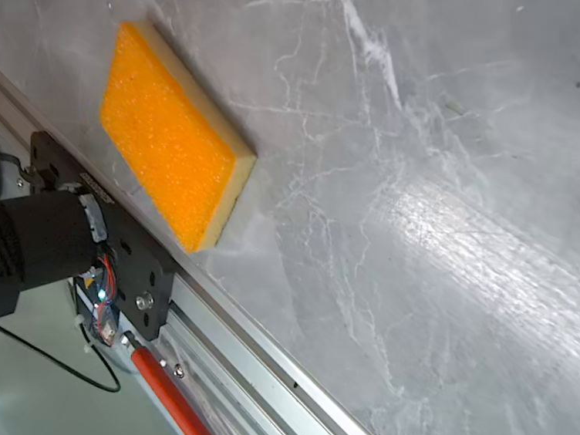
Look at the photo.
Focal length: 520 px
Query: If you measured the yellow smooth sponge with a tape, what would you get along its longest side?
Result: Around 11.8 cm.
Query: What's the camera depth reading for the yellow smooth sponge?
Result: Around 28.6 cm.
